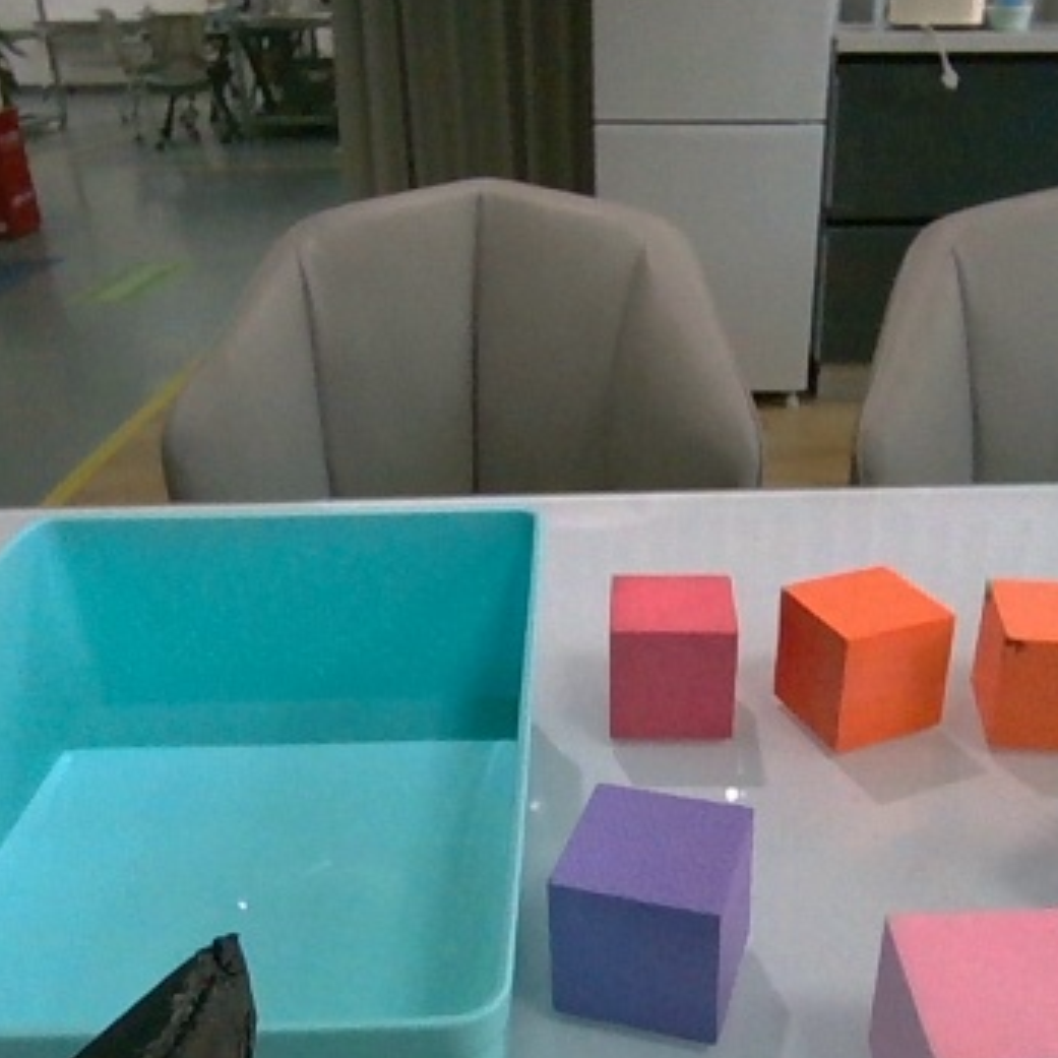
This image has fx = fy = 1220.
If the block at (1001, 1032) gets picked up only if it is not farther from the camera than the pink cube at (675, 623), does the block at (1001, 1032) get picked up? Yes
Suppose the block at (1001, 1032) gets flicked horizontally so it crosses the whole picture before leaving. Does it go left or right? Left
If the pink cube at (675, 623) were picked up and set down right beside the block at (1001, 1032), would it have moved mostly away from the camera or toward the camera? Toward the camera
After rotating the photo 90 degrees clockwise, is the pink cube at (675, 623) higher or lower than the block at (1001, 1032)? Higher
